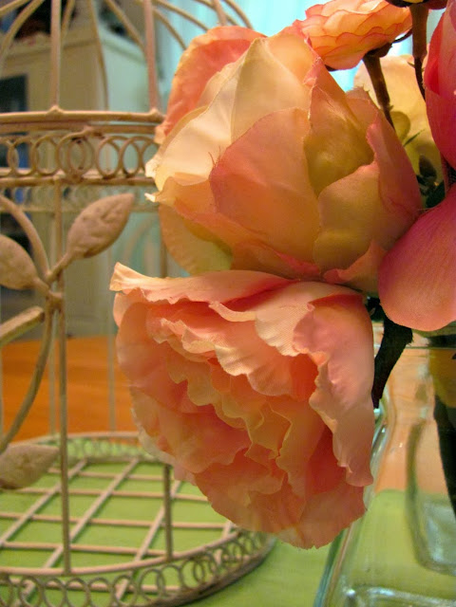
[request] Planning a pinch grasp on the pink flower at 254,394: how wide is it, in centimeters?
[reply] about 10.7 cm
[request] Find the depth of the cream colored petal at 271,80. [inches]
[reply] about 12.3 in
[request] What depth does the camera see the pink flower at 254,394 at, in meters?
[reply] about 0.298 m
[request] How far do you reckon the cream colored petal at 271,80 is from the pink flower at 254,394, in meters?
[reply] about 0.099 m
